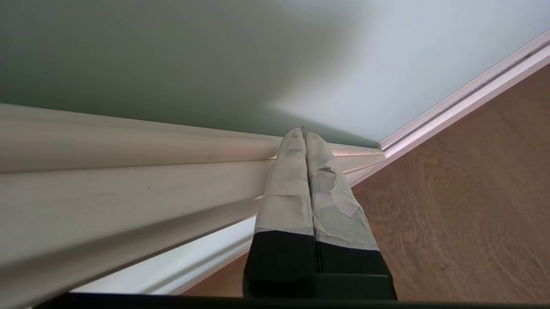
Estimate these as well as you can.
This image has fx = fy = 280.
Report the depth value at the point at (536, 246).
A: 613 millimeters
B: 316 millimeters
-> A: 613 millimeters
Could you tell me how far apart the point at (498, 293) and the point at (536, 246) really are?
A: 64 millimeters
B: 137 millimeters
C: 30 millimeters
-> B: 137 millimeters
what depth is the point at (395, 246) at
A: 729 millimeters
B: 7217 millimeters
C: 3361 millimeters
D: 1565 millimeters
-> A: 729 millimeters
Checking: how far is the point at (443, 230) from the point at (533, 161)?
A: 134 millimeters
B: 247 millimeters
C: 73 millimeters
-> B: 247 millimeters
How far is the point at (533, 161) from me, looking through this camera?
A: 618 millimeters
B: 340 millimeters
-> A: 618 millimeters
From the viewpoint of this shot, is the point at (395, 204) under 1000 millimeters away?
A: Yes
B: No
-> A: Yes
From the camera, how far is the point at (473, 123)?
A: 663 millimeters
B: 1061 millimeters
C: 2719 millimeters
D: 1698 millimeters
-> A: 663 millimeters
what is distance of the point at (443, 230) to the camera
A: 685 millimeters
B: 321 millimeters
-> A: 685 millimeters
